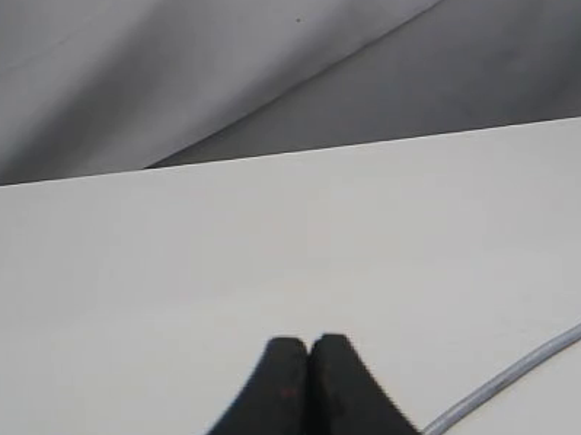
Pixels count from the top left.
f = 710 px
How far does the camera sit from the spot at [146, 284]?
Roughly 523 millimeters.
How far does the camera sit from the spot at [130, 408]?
Roughly 403 millimeters.
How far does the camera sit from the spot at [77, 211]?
Roughly 646 millimeters.
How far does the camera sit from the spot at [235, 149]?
Roughly 1004 millimeters.
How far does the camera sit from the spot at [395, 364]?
Roughly 416 millimeters.
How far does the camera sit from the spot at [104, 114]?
Roughly 939 millimeters.
